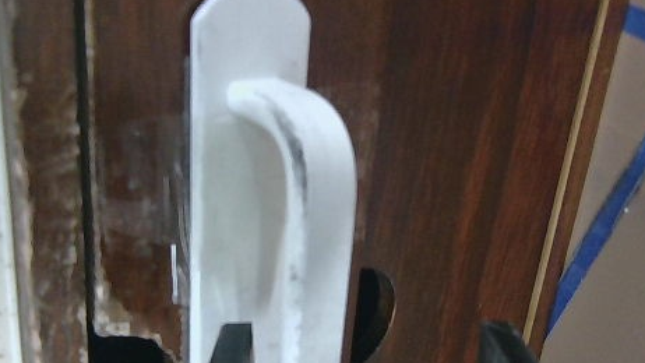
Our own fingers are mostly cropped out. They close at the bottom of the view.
fingertips—the white handle near (253,233) distance? Around 3.9cm to the white handle near (253,233).
